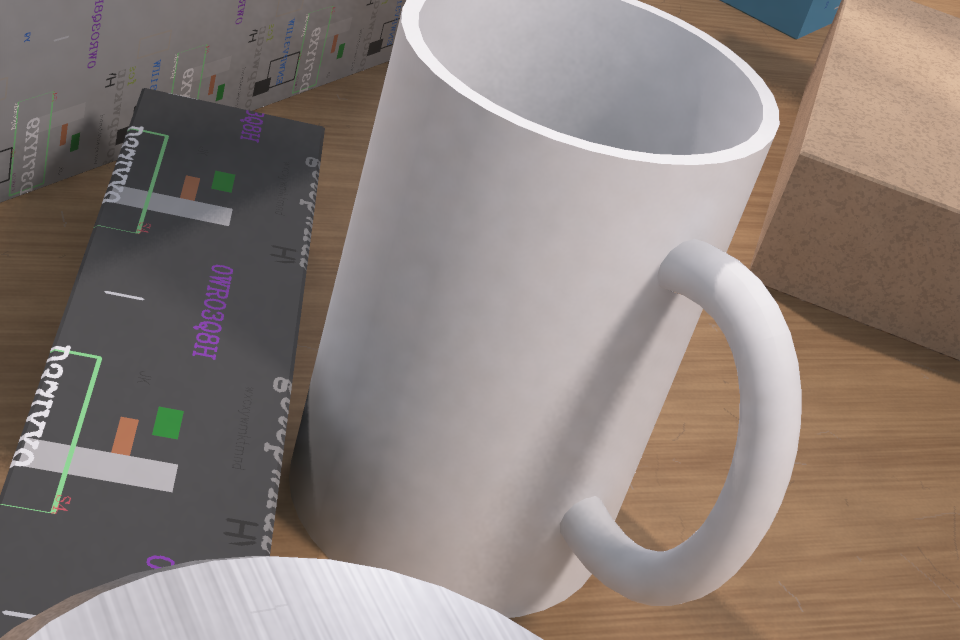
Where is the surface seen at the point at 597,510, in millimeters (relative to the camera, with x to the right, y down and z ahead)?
(22, 36, 293)

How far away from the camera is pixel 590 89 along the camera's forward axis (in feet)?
1.02

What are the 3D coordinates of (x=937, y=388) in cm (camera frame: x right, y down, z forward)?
(12.5, 1.9, 42.0)

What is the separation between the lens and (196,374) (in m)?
0.29

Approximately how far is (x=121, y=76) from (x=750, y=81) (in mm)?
177

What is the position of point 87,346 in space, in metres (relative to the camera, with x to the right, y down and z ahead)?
(-0.073, 0.005, 0.287)

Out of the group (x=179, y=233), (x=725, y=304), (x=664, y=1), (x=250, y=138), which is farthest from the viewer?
(x=664, y=1)

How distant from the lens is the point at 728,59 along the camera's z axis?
0.29 m

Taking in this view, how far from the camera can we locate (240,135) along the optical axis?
365 mm

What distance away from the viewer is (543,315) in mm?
262

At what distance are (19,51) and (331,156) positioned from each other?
0.347 feet

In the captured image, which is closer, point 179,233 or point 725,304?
point 725,304

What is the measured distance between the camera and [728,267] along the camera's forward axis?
0.25 m

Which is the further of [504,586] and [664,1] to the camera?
[664,1]

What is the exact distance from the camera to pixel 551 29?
11.95 inches

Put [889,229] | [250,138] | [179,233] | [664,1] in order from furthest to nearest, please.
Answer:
[664,1] > [889,229] > [250,138] > [179,233]

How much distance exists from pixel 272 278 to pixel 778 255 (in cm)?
17.1

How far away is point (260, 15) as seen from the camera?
1.394 feet

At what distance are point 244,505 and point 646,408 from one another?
7.7 centimetres

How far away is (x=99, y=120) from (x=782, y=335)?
211 mm

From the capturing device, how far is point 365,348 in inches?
11.15

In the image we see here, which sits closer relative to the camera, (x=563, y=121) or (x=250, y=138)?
(x=563, y=121)

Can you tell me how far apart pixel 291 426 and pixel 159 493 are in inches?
3.08
